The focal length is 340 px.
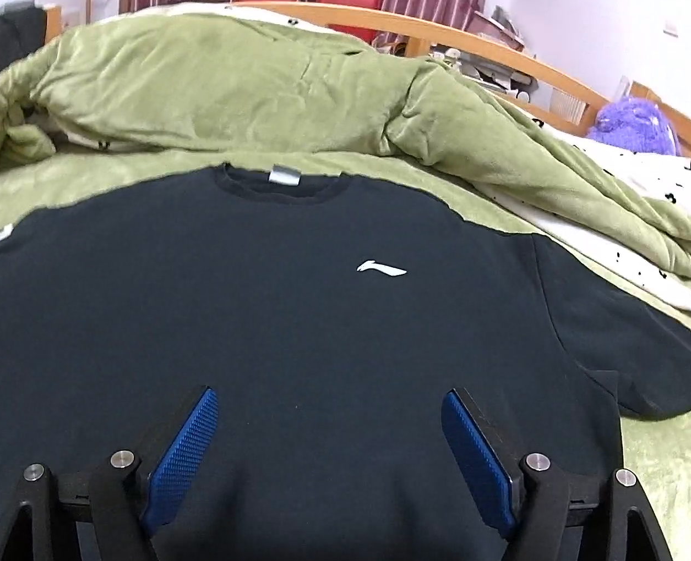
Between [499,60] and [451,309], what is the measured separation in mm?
868

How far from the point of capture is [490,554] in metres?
0.132

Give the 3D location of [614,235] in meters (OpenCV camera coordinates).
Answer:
(0.413, -0.077, 0.397)

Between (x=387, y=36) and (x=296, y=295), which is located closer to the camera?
(x=296, y=295)

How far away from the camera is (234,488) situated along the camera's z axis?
0.493 feet

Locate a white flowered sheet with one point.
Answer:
[637,268]

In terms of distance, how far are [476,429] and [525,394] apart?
0.551ft

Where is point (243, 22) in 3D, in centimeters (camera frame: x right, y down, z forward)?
(-19.8, -53.5, 52.3)

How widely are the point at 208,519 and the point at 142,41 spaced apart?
2.237 feet

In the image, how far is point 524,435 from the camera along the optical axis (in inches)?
7.53

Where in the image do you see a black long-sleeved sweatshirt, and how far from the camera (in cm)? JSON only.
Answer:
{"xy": [269, 324], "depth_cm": 23.5}

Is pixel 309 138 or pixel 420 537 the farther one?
pixel 309 138

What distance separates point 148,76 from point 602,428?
2.380 ft

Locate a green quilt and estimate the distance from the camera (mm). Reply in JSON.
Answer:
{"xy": [241, 87], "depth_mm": 462}

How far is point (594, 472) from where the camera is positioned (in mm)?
166

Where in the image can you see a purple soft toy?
[632, 120]

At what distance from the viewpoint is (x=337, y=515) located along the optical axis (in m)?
0.148

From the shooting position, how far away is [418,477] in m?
0.169

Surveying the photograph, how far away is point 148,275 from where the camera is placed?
0.809 ft

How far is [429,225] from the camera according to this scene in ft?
1.182

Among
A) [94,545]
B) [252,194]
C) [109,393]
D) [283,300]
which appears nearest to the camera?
[94,545]
